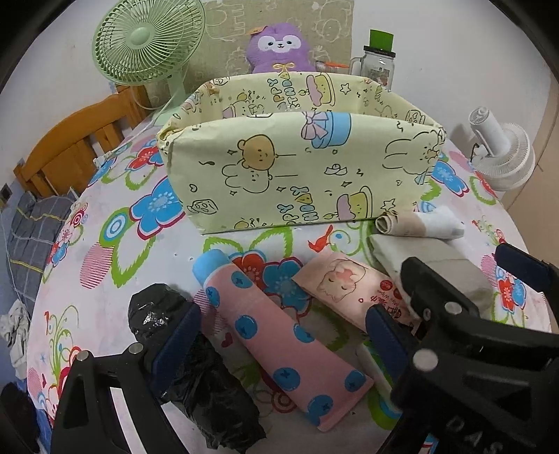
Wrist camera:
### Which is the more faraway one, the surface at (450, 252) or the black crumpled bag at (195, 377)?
The surface at (450, 252).

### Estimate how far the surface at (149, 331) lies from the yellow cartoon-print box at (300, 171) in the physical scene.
5.3 inches.

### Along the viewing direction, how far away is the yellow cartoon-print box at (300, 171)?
5.0 inches.

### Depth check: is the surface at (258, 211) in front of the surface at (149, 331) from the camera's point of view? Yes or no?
No.

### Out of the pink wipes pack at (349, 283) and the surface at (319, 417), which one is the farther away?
The pink wipes pack at (349, 283).

